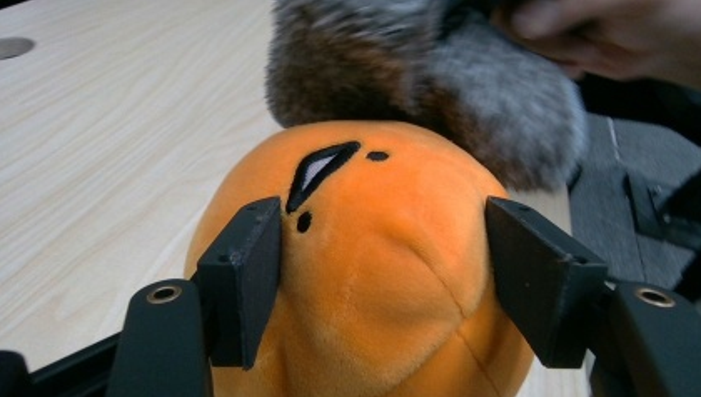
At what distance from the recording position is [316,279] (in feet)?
0.280

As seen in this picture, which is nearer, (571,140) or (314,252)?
(314,252)

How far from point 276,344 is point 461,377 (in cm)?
4.4

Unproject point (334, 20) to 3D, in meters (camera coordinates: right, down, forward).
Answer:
(-0.005, -0.059, 0.120)

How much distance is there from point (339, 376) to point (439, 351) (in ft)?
0.075

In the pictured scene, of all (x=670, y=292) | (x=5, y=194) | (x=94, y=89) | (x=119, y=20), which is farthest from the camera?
(x=119, y=20)

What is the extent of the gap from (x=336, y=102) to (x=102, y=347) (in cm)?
11.1

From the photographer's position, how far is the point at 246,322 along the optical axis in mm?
70

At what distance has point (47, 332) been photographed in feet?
0.558

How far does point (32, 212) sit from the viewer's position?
0.712ft

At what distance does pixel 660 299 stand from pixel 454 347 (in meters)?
0.040

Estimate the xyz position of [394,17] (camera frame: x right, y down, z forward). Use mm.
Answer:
(14, -58, 116)

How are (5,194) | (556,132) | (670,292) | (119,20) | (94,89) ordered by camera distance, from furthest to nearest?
(119,20) → (94,89) → (5,194) → (556,132) → (670,292)

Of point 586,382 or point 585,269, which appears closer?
point 585,269

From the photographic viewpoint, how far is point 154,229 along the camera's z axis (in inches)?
8.44

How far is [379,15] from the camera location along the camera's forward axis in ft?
0.381

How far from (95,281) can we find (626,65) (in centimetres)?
29.1

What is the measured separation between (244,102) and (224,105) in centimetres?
1.7

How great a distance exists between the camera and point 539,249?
0.075 metres

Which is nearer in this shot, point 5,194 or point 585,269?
point 585,269

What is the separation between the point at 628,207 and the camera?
1.183m

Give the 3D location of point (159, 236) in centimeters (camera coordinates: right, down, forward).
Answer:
(-11.2, 2.2, 21.1)

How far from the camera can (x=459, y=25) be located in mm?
141
